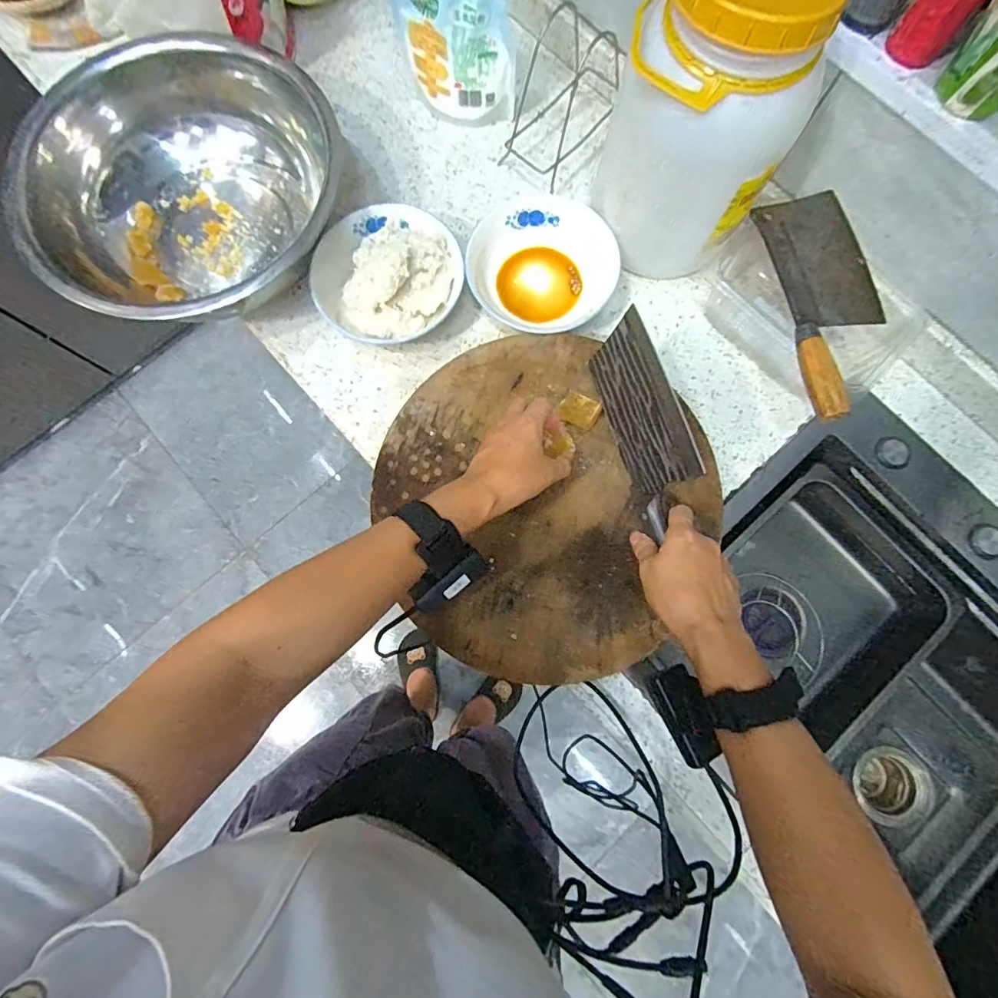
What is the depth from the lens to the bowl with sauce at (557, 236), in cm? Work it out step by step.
Edge pixels: (465, 264), (621, 264)
Real size across the line of sight ≈ 19.3 cm
Size in the image = 621 - 465 = 156 px
Focal length ≈ 490 px
Depth = focal length * real size / size in the image = 490 * 19.3 / 156 = 60.6 cm
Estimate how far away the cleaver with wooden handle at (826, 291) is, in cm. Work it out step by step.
Edge pixels: (778, 202), (845, 415)
Real size across the line of sight ≈ 23.4 cm
Size in the image = sqrt((845 - 778)^2 + (415 - 202)^2) = 223 px
Depth = focal length * real size / size in the image = 490 * 23.4 / 223 = 51.4 cm
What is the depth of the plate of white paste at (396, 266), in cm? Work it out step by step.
Edge pixels: (309, 274), (464, 274)
Real size across the line of sight ≈ 18.7 cm
Size in the image = 464 - 309 = 155 px
Depth = focal length * real size / size in the image = 490 * 18.7 / 155 = 59.1 cm
